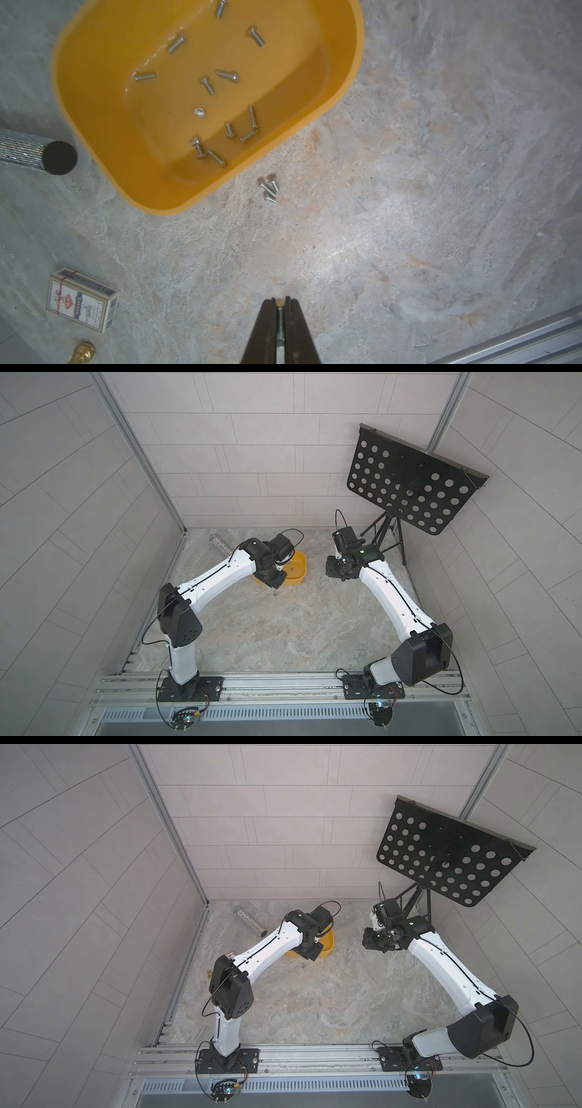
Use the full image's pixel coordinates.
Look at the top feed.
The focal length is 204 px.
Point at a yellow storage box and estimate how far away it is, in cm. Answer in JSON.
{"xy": [91, 94], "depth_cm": 19.0}
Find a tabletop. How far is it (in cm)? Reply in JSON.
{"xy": [409, 205], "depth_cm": 22.6}
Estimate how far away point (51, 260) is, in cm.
28.7
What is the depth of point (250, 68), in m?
0.206
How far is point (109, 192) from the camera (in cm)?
25.6
